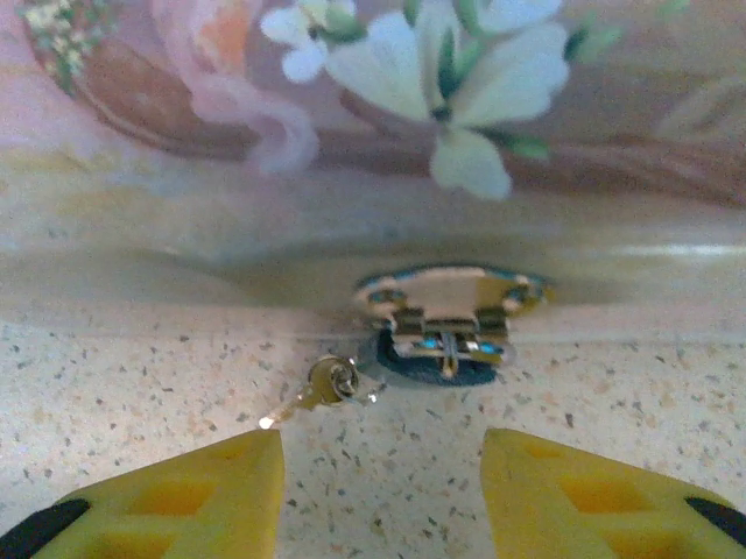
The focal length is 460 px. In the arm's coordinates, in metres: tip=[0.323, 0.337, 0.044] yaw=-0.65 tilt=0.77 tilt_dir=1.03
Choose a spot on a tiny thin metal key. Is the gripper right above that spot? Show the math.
Tiny thin metal key: pixel (317, 390)
Spot straight below the gripper: (392, 447)
Offset right in the image ≈ -0.021 m
Offset up in the image ≈ 0.016 m
Image right, in the arm's axes = (cos(yaw), sin(yaw)) = (cos(-0.65), sin(-0.65)) = (0.796, -0.605)
Image up, in the arm's axes = (-sin(yaw), cos(yaw)) = (0.605, 0.796)
Move = offset right · image right + offset up · image up = -0.021 · (0.796, -0.605) + 0.016 · (0.605, 0.796) = (-0.007, 0.025) m
Goal = tip + move = (0.323, 0.337) + (-0.007, 0.025) = (0.316, 0.362) m
Length of the move = √((-0.007)² + 0.025²) = 0.026 m
Lined up (within 0.02 m)? 0.026 ≥ 0.02, so no
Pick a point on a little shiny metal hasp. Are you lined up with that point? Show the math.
Little shiny metal hasp: pixel (449, 301)
Spot straight below the gripper: (392, 447)
Offset right in the image ≈ 0.013 m
Offset up in the image ≈ 0.021 m
Image right, in the arm's axes = (cos(yaw), sin(yaw)) = (cos(-0.65), sin(-0.65)) = (0.796, -0.605)
Image up, in the arm's axes = (-sin(yaw), cos(yaw)) = (0.605, 0.796)
Move = offset right · image right + offset up · image up = 0.013 · (0.796, -0.605) + 0.021 · (0.605, 0.796) = (0.023, 0.009) m
Goal = tip + move = (0.323, 0.337) + (0.023, 0.009) = (0.346, 0.346) m
Length of the move = √(0.023² + 0.009²) = 0.025 m
Lined up (within 0.02 m)? 0.025 ≥ 0.02, so no
